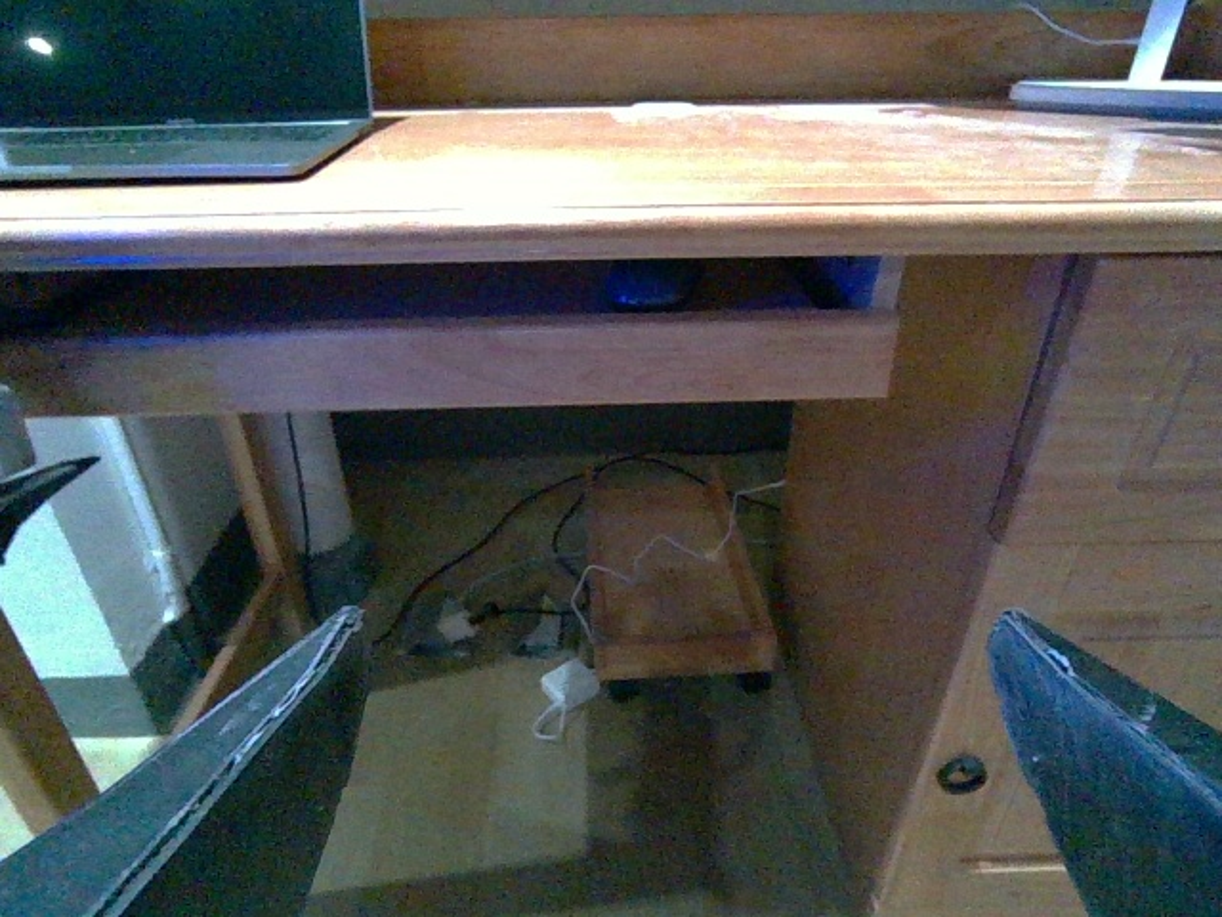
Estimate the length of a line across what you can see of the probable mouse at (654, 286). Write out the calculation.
Actual size ≈ 4.7 cm
Edges: (606, 286), (694, 286)
Size in pixels = 694 - 606 = 88 px
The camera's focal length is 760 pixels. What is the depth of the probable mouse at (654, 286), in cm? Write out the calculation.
Depth = focal length × actual size / size in pixels = 760 × 4.7 / 88 = 40.6 cm
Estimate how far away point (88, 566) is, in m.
0.892
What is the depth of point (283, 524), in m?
1.203
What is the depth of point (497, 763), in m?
1.023
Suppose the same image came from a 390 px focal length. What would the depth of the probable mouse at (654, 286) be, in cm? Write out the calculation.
Depth = focal length × actual size / size in pixels = 390 × 4.7 / 88 = 20.8 cm
